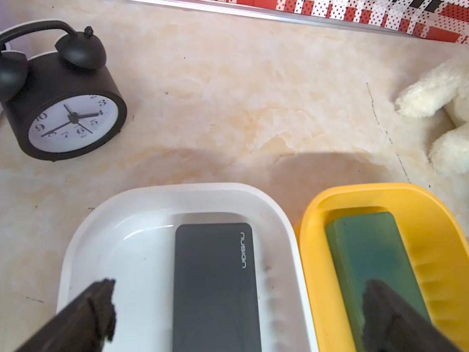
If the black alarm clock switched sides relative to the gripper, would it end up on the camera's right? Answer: yes
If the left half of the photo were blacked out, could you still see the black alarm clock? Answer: no
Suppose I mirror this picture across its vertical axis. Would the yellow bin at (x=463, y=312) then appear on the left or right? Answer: left
